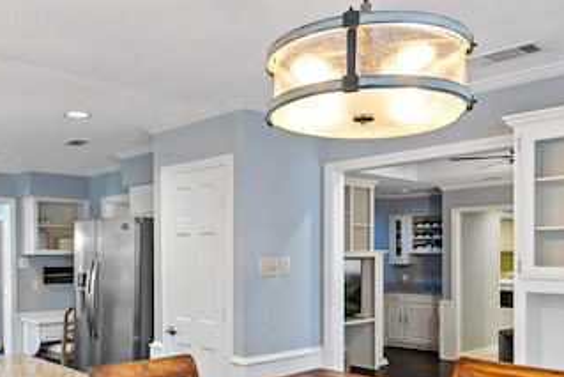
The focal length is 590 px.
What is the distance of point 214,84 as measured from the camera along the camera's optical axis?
3.48m

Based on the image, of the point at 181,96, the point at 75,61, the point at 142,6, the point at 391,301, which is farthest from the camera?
the point at 391,301

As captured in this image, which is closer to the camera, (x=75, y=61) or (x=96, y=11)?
(x=96, y=11)

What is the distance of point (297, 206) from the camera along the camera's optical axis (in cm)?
414

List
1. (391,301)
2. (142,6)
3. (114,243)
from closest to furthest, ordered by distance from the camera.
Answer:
(142,6) < (114,243) < (391,301)

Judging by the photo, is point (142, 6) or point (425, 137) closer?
point (142, 6)

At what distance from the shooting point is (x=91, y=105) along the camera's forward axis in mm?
3909

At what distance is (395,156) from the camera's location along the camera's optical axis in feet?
12.8

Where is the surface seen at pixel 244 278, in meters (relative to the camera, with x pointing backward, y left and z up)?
(-3.76, 0.24, -0.58)

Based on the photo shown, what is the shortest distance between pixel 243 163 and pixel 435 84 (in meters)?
2.53

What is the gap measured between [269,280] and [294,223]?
443 mm

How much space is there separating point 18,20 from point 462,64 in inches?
72.9

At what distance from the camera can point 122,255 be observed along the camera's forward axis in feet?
15.9

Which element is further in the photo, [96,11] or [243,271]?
[243,271]

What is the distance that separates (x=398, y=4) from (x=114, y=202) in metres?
4.65

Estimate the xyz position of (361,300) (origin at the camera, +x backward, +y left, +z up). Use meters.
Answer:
(-7.19, -0.94, -1.36)

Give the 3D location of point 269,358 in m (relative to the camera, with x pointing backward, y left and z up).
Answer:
(-3.80, 0.08, -1.12)

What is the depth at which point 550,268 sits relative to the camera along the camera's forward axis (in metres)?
3.04

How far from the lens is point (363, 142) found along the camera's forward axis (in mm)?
4037

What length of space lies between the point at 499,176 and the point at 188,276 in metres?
4.45

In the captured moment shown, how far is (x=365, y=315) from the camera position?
718 cm

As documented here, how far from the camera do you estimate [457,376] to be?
2380mm

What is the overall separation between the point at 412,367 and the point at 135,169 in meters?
4.23
